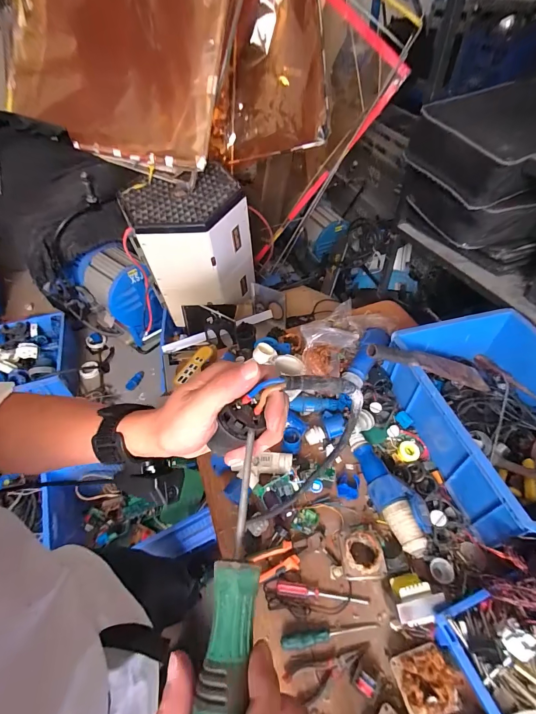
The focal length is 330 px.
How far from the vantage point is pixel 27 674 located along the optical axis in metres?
0.293

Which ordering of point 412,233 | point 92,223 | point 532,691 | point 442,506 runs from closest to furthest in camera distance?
point 532,691 → point 442,506 → point 412,233 → point 92,223

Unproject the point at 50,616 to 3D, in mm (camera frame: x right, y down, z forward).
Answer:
(-222, 265, 342)

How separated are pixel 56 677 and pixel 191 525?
84.3cm

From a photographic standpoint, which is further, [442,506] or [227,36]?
[227,36]

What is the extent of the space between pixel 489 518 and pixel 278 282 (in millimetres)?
1497

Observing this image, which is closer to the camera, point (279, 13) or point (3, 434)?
point (3, 434)

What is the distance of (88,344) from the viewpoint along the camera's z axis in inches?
81.94

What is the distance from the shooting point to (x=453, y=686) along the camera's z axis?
1.714 ft

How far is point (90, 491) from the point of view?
1.244m

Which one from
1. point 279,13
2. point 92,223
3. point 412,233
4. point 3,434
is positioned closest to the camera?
point 3,434

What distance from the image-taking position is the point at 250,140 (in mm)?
1510

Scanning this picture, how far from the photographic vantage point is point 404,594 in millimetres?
595

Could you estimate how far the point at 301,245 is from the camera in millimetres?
2332

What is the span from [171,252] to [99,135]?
590mm

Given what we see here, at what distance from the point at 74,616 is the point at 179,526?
749 mm

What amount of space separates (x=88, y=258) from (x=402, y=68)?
167.3cm

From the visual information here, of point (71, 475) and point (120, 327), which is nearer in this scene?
point (71, 475)

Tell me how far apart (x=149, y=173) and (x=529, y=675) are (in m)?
1.802

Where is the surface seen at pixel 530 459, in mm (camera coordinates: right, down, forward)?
(562, 220, 715)

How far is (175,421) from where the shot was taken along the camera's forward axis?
24.1cm

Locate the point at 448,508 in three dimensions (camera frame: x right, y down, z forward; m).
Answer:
(0.377, 0.316, 0.696)

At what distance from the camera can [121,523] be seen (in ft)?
4.071
